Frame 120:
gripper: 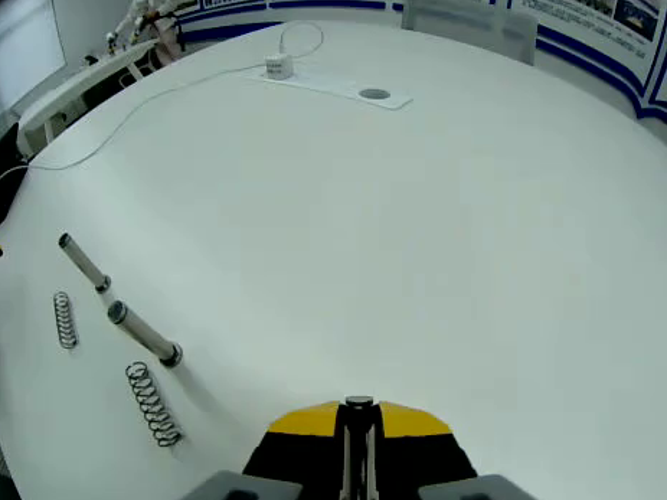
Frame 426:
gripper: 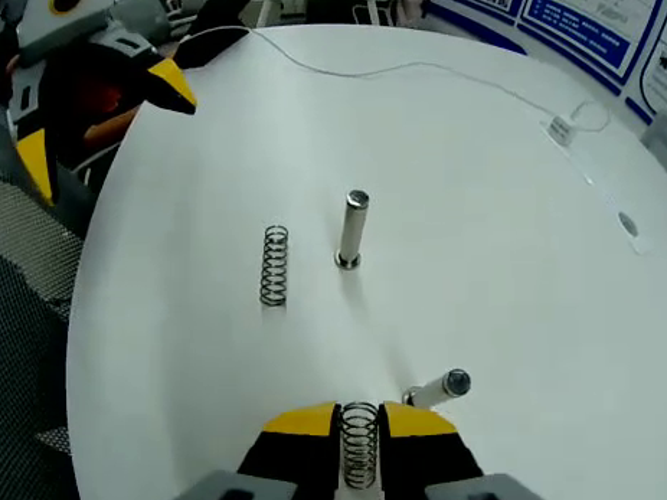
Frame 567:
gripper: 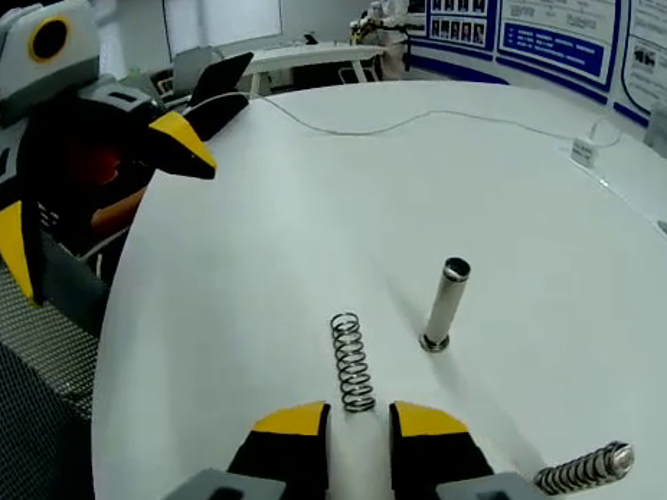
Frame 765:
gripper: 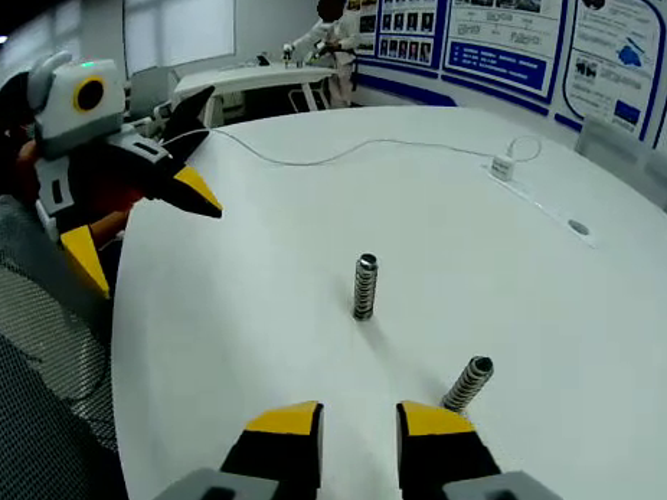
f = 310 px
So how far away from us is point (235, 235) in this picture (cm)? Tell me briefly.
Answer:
It's roughly 32.4 cm from the lens.
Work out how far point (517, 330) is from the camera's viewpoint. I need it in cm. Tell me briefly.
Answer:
Somewhere near 22.0 cm.
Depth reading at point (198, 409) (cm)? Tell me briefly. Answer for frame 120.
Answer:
I'd say 13.9 cm.
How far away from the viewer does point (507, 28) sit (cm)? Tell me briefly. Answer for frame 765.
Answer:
I'd estimate 161.8 cm.
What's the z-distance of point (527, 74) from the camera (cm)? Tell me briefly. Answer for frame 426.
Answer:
It's about 54.8 cm away.
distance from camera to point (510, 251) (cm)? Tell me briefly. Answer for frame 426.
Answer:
It's about 21.4 cm away.
